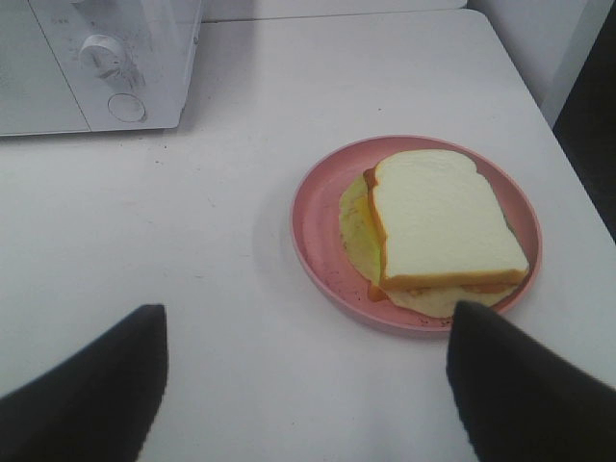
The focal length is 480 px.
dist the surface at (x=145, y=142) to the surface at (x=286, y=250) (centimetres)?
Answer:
21.6 cm
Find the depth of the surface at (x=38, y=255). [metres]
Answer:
0.436 m
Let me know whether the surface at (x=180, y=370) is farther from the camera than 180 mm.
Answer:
yep
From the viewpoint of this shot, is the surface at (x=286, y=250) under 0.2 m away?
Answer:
nope
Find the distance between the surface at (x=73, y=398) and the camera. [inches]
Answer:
3.0 in
